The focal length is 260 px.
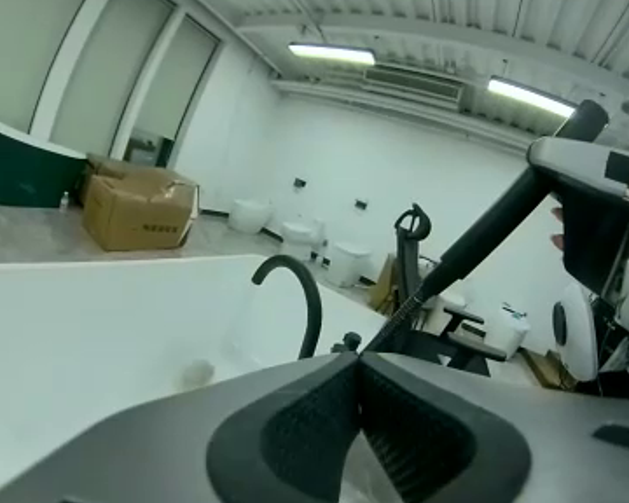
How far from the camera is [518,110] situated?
2.453m

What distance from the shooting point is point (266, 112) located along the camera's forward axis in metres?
4.487

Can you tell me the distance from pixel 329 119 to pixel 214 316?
153.13 inches

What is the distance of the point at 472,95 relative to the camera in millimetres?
2664

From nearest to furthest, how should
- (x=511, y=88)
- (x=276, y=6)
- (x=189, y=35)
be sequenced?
(x=511, y=88) < (x=276, y=6) < (x=189, y=35)

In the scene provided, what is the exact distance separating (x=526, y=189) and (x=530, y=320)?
3.884m

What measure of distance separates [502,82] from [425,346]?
2372 millimetres

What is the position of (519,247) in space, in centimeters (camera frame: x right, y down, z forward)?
(267.4, -0.7, 283.5)

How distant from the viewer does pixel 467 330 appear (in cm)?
315.1

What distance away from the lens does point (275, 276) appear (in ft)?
4.372

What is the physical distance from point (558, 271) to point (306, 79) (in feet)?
16.596

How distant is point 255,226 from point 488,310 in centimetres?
369.1

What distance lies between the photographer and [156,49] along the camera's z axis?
101.68 inches

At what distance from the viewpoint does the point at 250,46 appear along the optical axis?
3315mm

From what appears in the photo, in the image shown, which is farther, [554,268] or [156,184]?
[554,268]

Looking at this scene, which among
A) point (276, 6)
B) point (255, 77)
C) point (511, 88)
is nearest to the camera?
point (511, 88)

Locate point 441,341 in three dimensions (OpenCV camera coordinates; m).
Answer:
(0.689, 0.519, 1.338)

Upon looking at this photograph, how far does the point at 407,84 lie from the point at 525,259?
9.066 ft

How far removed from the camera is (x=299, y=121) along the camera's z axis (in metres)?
4.341

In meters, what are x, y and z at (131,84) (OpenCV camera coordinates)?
(-2.364, -1.987, 2.673)

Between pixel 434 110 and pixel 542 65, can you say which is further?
pixel 434 110

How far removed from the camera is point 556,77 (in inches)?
62.10

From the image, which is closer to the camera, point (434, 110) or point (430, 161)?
point (434, 110)
